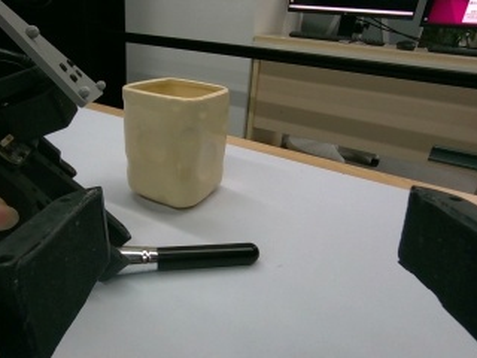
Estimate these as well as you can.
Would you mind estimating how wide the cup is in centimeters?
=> 9.5
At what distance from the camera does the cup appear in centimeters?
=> 26.8
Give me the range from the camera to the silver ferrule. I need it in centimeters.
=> 23.2
